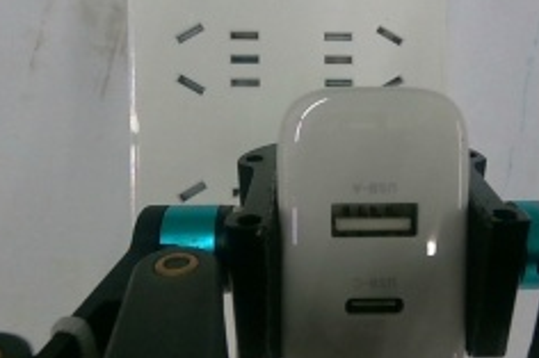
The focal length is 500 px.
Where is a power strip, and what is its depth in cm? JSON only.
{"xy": [272, 19], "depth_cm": 13.3}
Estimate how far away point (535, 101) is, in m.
0.171
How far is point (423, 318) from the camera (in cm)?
9.0
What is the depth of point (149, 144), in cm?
13.1
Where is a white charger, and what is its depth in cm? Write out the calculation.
Location: (373, 149)
Edge pixels: (284, 247), (464, 247)
Size in the image = 464 - 284 = 180 px
Real size: about 3.2 cm
Depth = focal length * real size / size in the image = 500 * 3.2 / 180 = 8.9 cm
